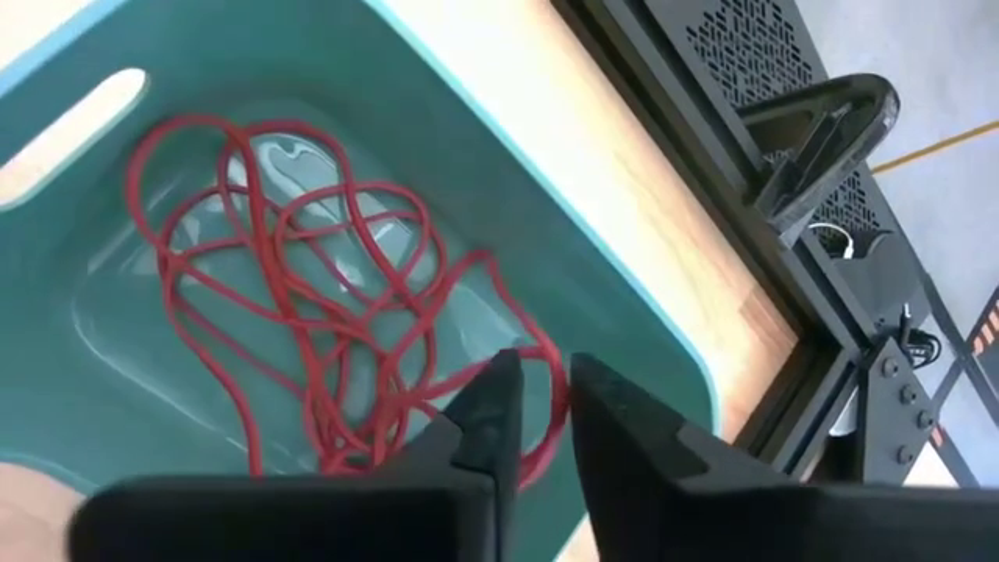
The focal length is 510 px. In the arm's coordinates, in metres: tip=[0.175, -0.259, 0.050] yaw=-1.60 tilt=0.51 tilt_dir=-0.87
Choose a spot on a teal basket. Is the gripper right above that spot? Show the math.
Teal basket: pixel (515, 205)
Spot straight below the gripper: (471, 338)
Offset right in the image ≈ -0.003 m
Offset up in the image ≈ 0.037 m
Image right, in the arm's axes = (cos(yaw), sin(yaw)) = (cos(-1.60), sin(-1.60)) = (-0.029, -1.000)
Image up, in the arm's axes = (-sin(yaw), cos(yaw)) = (1.000, -0.029)
Move = offset right · image right + offset up · image up = -0.003 · (-0.029, -1.000) + 0.037 · (1.000, -0.029) = (0.037, 0.002) m
Goal = tip + move = (0.175, -0.259) + (0.037, 0.002) = (0.212, -0.257) m
Length of the move = √(0.037² + 0.002²) = 0.037 m
Lined up (within 0.02 m)? 0.037 ≥ 0.02, so no
